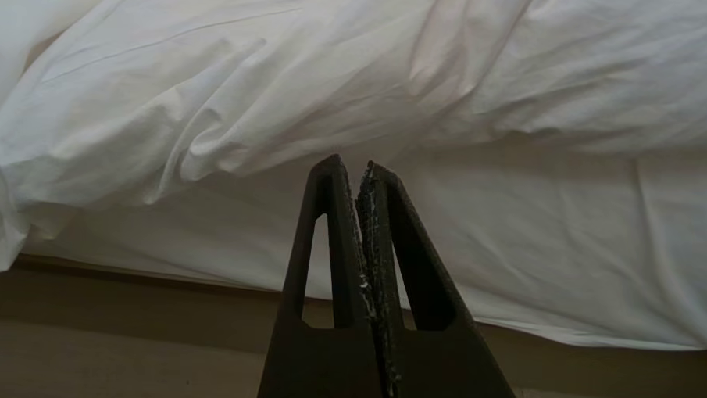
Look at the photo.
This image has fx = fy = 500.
Q: Relative to the camera, is point (130, 153) farther off than point (105, 383)?
A: no
Q: By how much does the camera's distance to point (700, 181) exceed its distance to point (127, 140)?
A: approx. 10.9 centimetres
Q: Please report the distance between the lens and point (439, 218).
A: approx. 39.7 centimetres
Q: Taking point (184, 73) as the closer one, how much farther is point (56, 387)?
A: approx. 46.2 centimetres
